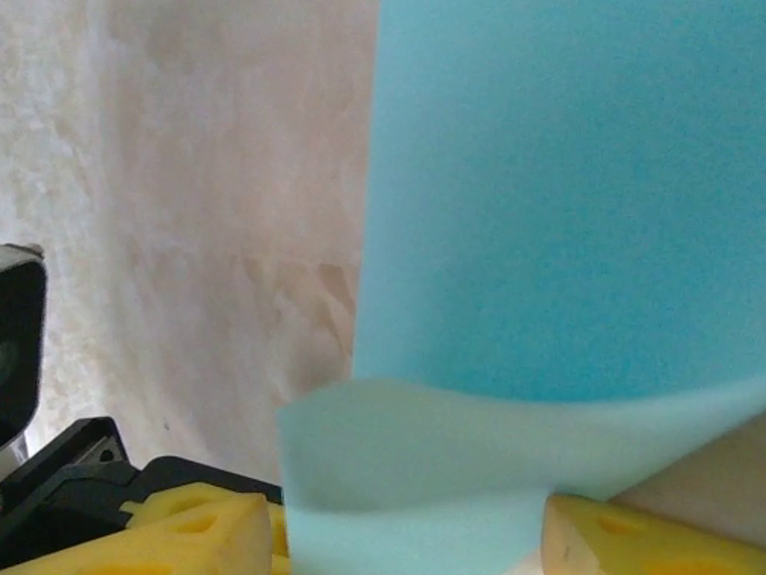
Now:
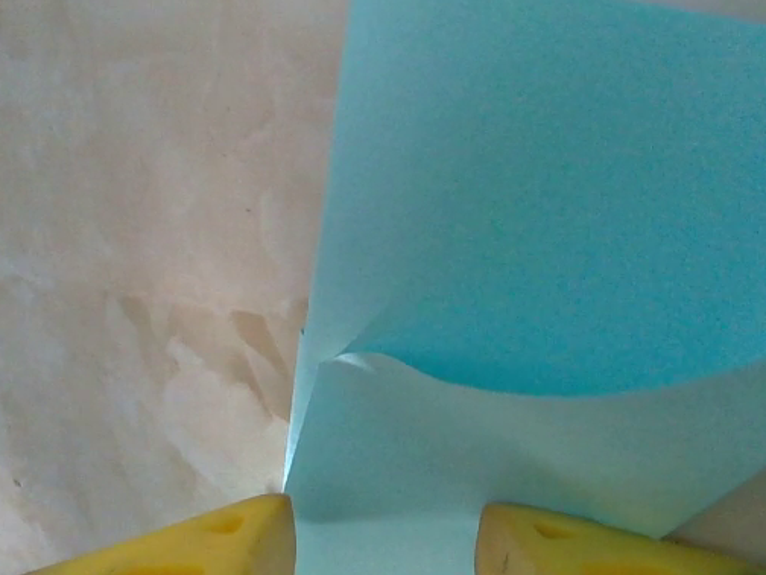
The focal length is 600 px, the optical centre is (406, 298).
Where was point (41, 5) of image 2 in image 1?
[204, 31]
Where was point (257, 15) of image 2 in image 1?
[342, 20]
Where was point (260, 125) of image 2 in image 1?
[343, 107]
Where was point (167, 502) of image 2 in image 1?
[269, 439]
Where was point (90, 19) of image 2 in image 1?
[234, 37]
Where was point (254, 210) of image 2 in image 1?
[337, 178]
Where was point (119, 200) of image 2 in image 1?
[246, 178]
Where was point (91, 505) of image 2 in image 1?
[216, 445]
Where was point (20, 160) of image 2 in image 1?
[184, 153]
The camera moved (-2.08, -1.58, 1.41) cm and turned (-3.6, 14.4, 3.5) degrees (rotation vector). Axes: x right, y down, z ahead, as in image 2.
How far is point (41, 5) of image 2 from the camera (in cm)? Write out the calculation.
Match in image 1: (204, 31)
Lens distortion: small
With the camera's turn undone = (204, 31) rotated by (3.6, -14.4, -3.5) degrees = (-16, -36)
Shift in x = -16 - 41 = -57 px
Pixels from centre = -16 - 406 = -422 px
Depth = (focal length * move right - pixels from centre * move ahead) / shift = (600 * (-2.08) - (-422) * 1.41) / (-57) = (-1248 - (-595.02)) / (-57) = -652.98 / (-57) = 11.5 cm
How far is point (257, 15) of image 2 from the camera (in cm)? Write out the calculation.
Match in image 1: (342, 20)
Lens distortion: small
With the camera's turn undone = (342, 20) rotated by (3.6, -14.4, -3.5) degrees = (156, -38)
Shift in x = 156 - 257 = -101 px
Pixels from centre = 156 - 406 = -250 px
Depth = (focal length * move right - pixels from centre * move ahead) / shift = (600 * (-2.08) - (-250) * 1.41) / (-101) = (-1248 - (-352.5)) / (-101) = -895.5 / (-101) = 8.9 cm
